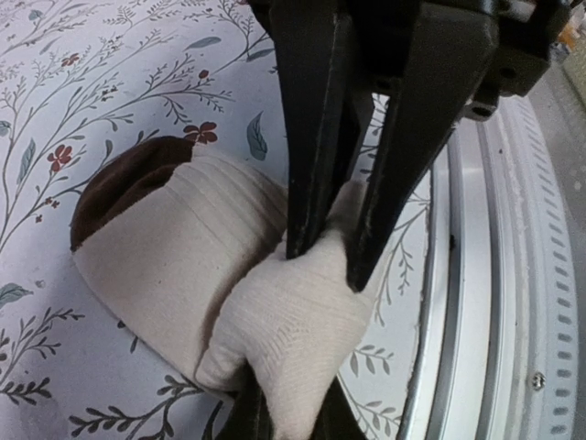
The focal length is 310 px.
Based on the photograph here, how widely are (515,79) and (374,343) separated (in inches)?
4.34

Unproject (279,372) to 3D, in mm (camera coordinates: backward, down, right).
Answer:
(-66, 36, -2)

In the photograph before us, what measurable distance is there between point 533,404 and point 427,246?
0.107 m

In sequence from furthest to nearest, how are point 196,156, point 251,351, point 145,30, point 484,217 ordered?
point 145,30 > point 484,217 > point 196,156 > point 251,351

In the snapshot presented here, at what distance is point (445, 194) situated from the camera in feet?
0.511

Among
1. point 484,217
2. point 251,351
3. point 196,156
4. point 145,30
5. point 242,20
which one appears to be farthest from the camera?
point 242,20

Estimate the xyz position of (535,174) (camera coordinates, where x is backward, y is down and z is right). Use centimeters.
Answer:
(-18.3, -3.1, 18.4)

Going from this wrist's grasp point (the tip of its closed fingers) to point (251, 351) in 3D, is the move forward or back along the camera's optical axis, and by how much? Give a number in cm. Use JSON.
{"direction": "back", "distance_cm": 2.1}

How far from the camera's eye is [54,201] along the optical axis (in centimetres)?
11.3

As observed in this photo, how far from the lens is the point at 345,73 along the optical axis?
0.074 meters

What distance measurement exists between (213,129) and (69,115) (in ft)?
0.278

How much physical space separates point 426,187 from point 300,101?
10.7 cm

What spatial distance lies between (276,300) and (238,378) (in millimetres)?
30

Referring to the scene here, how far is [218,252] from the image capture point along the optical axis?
10.2 centimetres

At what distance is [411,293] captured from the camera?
0.126m

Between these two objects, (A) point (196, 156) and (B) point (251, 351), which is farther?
(A) point (196, 156)

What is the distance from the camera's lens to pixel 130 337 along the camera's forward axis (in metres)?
0.098

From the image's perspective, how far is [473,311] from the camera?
0.416 feet

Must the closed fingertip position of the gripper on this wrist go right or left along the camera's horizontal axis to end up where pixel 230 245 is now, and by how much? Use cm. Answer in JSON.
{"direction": "left", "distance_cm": 2.1}

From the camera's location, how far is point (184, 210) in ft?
0.344

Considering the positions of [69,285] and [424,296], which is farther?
[424,296]

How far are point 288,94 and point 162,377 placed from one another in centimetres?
10.0

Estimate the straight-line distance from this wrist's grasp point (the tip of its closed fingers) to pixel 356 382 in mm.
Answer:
30

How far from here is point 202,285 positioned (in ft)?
0.320

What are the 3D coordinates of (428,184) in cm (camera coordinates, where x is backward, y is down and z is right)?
(-15.6, -1.7, 7.4)

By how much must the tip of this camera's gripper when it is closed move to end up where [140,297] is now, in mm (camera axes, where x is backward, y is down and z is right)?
(-1, -24, -51)

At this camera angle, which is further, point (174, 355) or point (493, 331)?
point (493, 331)
